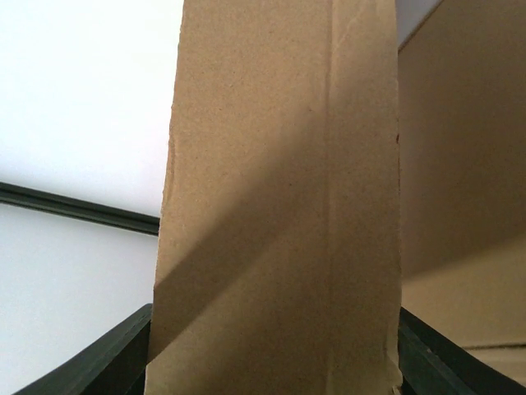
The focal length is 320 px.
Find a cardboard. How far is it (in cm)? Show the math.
Position in the image: (276, 300)
Edge pixels: (163, 197), (398, 197)
Apparent span = 398 − 163 = 235 px
Physical span ≈ 5.8 cm
Depth = focal length × physical span / apparent span = 320 × 5.8 / 235 = 7.9 cm
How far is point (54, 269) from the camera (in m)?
0.560
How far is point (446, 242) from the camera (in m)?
0.189
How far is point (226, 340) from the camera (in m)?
0.074
